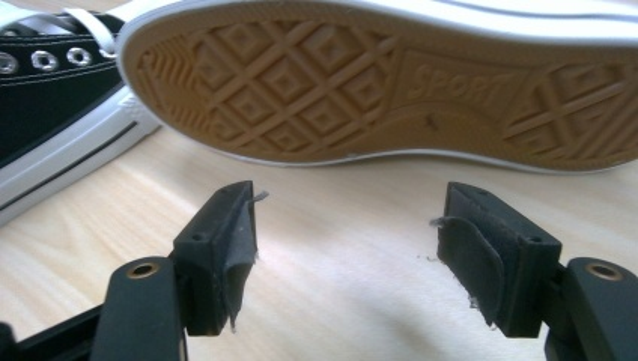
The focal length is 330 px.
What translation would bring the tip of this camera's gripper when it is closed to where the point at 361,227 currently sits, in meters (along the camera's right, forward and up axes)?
(0.012, 0.046, -0.017)

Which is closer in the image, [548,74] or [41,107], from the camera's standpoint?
[548,74]

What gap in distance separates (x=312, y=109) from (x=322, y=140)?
20 millimetres

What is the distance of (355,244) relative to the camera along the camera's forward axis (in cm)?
15.4

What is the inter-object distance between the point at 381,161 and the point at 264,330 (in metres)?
0.103

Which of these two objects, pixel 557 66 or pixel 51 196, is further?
pixel 51 196

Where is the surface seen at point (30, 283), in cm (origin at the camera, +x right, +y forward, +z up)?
(-13.9, 15.7, -5.0)

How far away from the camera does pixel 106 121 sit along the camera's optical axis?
0.614ft

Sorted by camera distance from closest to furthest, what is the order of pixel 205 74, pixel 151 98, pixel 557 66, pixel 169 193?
pixel 557 66, pixel 205 74, pixel 151 98, pixel 169 193

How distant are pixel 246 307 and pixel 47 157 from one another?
137 millimetres

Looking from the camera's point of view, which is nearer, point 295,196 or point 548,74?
point 548,74

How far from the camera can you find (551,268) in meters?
0.067

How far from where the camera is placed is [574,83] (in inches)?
4.67

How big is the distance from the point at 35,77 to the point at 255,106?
12.4 centimetres

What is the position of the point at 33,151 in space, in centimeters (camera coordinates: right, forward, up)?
(-14.9, 17.0, 1.5)

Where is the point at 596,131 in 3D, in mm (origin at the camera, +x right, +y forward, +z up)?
(116, 135, 20)

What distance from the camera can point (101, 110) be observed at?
185mm

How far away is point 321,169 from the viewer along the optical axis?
0.182 m

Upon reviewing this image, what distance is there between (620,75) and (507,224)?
3.55 inches

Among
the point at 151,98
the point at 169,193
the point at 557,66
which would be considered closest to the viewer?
the point at 557,66

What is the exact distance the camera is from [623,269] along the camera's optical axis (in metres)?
0.063

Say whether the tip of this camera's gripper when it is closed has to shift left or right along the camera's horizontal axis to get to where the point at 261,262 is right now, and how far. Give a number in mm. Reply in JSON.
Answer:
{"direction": "left", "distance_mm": 36}

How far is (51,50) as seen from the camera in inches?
6.86

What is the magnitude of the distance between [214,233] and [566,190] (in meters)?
0.171

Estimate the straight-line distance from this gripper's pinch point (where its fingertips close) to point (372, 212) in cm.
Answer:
5.5

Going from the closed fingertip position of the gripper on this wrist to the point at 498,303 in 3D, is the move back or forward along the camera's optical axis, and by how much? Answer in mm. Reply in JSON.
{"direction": "back", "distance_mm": 40}

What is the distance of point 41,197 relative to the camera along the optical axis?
18.5 centimetres
